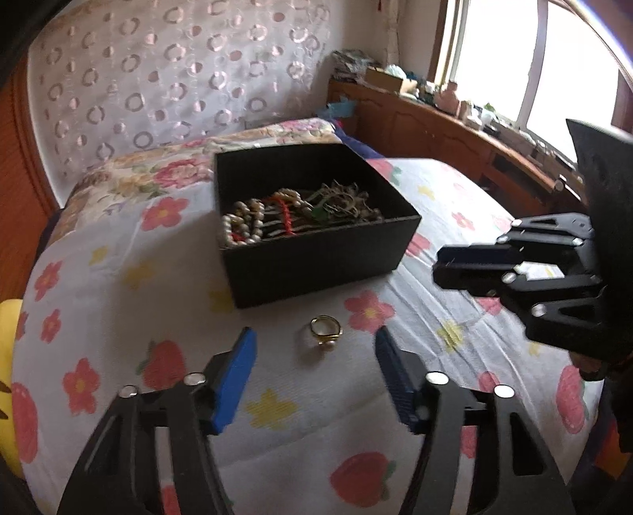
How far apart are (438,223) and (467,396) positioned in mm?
223

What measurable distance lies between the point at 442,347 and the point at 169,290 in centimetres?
20.3

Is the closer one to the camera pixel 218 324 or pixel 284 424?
pixel 284 424

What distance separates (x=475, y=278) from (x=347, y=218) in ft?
0.342

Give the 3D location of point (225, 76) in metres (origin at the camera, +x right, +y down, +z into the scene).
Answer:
(-0.666, -1.417, 1.279)

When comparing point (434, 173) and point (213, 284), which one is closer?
point (213, 284)

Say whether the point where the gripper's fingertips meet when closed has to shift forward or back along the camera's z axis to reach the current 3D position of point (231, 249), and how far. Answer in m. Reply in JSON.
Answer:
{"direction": "back", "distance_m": 0.018}

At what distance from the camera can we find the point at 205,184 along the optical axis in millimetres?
252

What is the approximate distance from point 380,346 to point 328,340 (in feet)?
0.156

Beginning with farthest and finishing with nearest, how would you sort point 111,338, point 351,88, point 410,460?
1. point 351,88
2. point 111,338
3. point 410,460

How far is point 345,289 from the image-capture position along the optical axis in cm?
17.6

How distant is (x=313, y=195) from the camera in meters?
0.204

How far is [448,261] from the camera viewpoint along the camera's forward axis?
5.72 inches

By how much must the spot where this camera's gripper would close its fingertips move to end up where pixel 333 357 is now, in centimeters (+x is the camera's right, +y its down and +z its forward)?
(1.1, 1.9, 1.1)

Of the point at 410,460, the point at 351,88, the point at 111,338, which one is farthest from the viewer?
the point at 351,88

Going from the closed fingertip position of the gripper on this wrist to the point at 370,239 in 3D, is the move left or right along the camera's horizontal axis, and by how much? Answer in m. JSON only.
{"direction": "right", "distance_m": 0.034}

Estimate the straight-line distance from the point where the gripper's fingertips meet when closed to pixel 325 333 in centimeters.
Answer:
2.2

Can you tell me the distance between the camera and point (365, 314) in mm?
163

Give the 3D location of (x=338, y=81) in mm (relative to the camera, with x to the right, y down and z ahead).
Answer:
(183, -1574, 1590)

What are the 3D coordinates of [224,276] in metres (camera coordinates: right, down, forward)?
(-0.068, 0.005, 0.172)

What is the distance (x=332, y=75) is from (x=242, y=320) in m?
2.292

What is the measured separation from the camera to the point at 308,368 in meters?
0.136

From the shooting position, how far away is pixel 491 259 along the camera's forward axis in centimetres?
12.6

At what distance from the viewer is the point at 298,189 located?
231 millimetres

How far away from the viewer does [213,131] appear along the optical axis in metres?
1.577

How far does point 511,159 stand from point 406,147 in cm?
71.7

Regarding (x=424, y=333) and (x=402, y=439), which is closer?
(x=402, y=439)
